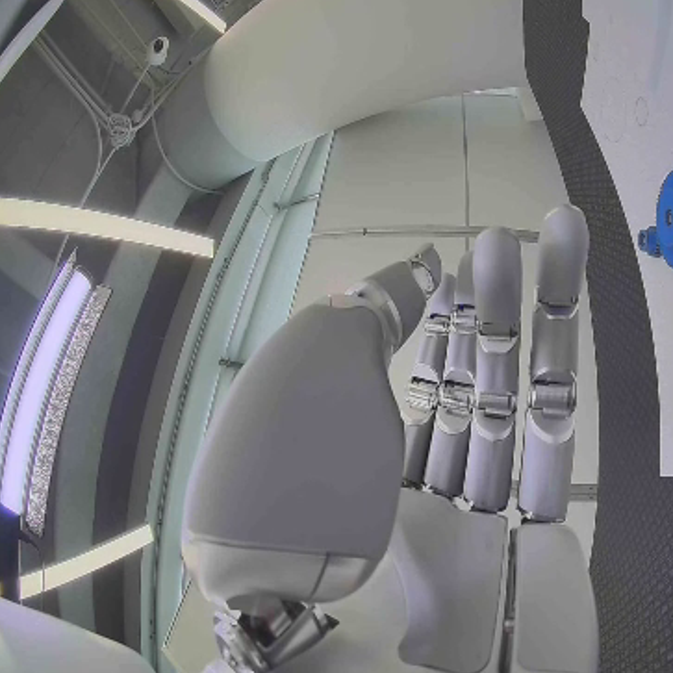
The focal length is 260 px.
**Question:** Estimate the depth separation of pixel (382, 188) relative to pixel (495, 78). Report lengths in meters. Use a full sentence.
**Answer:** The extra depth of pixel (382, 188) over pixel (495, 78) is 0.61 metres.

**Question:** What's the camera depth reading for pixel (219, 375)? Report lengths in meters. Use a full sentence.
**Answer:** In this image, the depth of pixel (219, 375) is roughly 1.93 metres.

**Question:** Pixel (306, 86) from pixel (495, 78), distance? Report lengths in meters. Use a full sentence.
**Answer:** Measured point to point, pixel (306, 86) and pixel (495, 78) are 0.83 metres apart.

